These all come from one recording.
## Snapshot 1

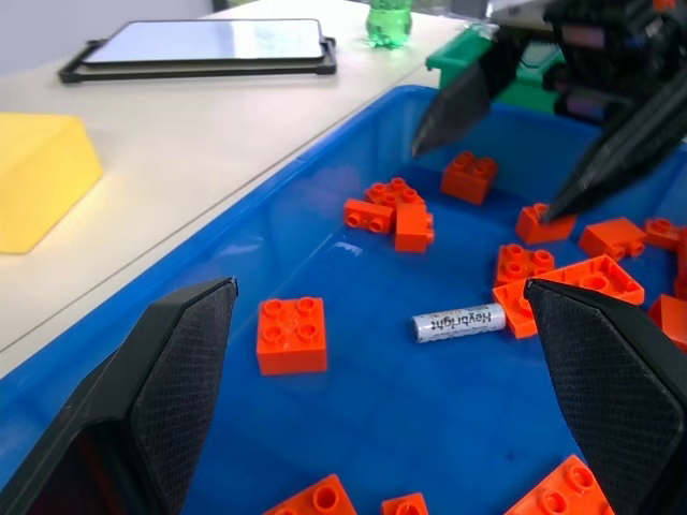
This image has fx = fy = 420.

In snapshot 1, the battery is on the right.
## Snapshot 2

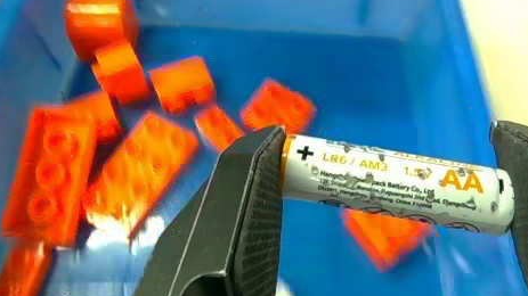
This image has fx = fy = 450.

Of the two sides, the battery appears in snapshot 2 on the right.
